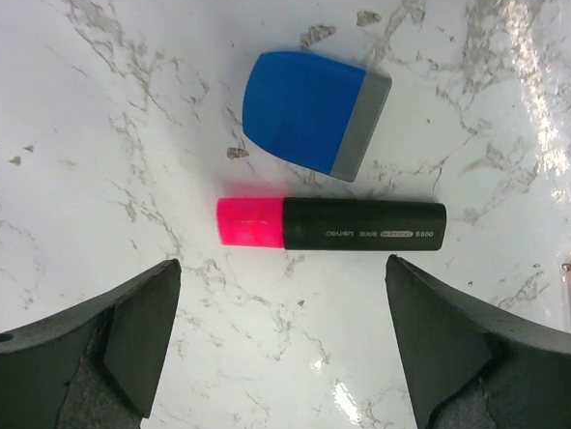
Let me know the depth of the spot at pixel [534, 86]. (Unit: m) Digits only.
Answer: 0.147
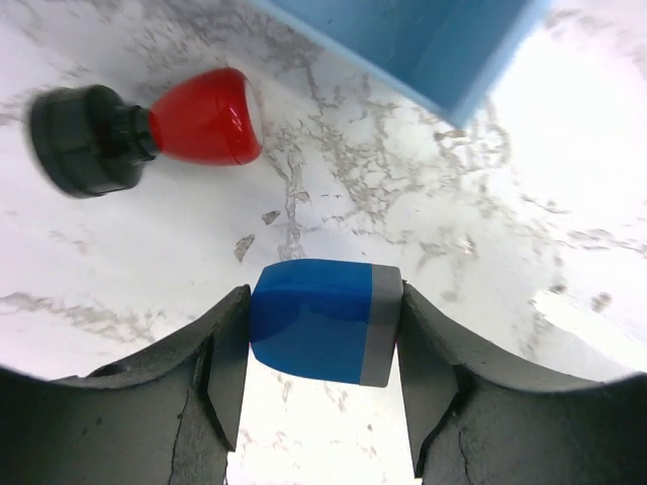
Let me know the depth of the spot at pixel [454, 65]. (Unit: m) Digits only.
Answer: 0.108
